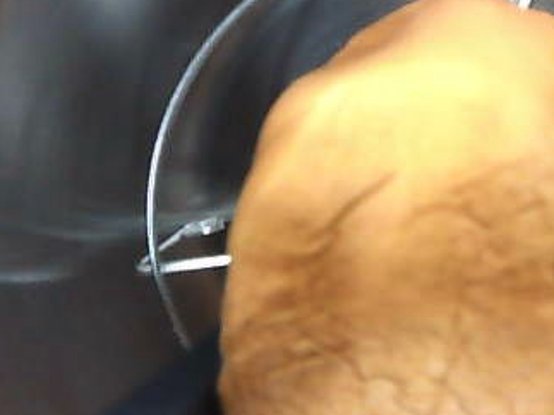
For this image, determine the depth of pixel x=409, y=33.
(1) 2 in
(2) 4 in
Answer: (2)
For this image, determine the depth of the tan-brown potato located at x=422, y=288.
(1) 2 in
(2) 4 in
(3) 1 in
(4) 7 in
Answer: (2)
For this image, determine the depth of pixel x=553, y=122.
(1) 6 in
(2) 3 in
(3) 12 in
Answer: (2)
For this image, determine the depth of pixel x=431, y=79.
(1) 1 in
(2) 6 in
(3) 2 in
(4) 3 in
Answer: (4)
For this image, determine the depth of pixel x=513, y=386.
(1) 4 in
(2) 2 in
(3) 5 in
Answer: (1)
